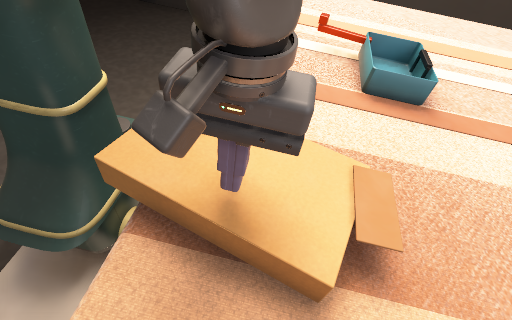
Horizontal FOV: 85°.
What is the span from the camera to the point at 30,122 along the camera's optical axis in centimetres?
72.5

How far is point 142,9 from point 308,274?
114.21 inches

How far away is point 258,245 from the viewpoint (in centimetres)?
28.3

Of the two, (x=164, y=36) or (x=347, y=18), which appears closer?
(x=347, y=18)

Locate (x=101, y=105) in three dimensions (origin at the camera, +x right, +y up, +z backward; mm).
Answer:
(-442, 156, -807)

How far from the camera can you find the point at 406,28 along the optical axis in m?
0.878

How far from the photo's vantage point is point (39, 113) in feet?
2.253

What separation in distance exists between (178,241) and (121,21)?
2569mm

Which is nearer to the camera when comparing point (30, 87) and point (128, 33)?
point (30, 87)

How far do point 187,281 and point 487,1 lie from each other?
289.2 centimetres

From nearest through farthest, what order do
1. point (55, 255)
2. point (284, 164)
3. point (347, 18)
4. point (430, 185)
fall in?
point (284, 164) → point (430, 185) → point (347, 18) → point (55, 255)

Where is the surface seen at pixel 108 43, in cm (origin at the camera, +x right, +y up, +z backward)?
(-108.6, 85.7, -207.7)

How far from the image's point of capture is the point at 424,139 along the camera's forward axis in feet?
1.687

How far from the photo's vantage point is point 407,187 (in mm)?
429

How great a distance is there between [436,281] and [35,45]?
80.4cm

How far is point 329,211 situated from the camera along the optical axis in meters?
0.321

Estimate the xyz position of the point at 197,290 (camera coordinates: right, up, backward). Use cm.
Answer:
(-6.1, -13.6, -29.4)

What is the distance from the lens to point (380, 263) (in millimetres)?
340

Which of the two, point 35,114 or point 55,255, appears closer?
point 35,114

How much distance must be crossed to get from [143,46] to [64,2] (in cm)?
164.8

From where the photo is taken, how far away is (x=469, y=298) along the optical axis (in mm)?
325

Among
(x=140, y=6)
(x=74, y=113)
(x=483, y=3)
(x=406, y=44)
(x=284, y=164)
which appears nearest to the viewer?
(x=284, y=164)

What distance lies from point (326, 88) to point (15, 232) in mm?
944
